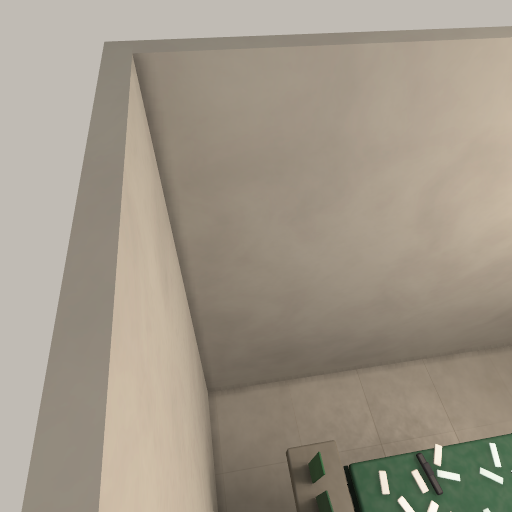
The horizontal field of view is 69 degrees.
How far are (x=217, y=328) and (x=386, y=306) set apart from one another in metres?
0.867

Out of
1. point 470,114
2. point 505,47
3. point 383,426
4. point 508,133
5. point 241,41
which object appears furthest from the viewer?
point 383,426

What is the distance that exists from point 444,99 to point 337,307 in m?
1.084

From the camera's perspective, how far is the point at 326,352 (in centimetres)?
229.0

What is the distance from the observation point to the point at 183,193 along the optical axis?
3.581 ft

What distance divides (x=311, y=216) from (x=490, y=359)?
7.500 feet

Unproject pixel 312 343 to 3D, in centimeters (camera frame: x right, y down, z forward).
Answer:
(32.4, 50.1, 214.1)

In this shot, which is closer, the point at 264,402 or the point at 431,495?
the point at 431,495

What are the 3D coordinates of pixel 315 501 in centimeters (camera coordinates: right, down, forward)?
(23.9, 98.8, 150.4)

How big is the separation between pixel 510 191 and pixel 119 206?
138.3 cm

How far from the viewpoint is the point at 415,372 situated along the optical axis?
2.646 m

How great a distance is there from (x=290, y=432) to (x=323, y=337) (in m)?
0.741

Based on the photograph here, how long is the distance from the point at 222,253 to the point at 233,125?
520 millimetres

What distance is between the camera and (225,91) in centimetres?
86.7

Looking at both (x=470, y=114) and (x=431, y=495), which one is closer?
(x=470, y=114)

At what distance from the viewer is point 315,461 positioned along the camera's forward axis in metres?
1.437

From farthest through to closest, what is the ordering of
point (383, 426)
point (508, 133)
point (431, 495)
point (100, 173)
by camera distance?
1. point (383, 426)
2. point (431, 495)
3. point (508, 133)
4. point (100, 173)

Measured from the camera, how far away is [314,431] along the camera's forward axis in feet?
7.838

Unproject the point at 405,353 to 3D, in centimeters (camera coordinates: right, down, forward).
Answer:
(101.9, 66.4, 254.7)

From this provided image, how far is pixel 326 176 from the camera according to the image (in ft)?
3.711

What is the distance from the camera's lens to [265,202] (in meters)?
1.176

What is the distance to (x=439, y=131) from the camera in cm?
106.5
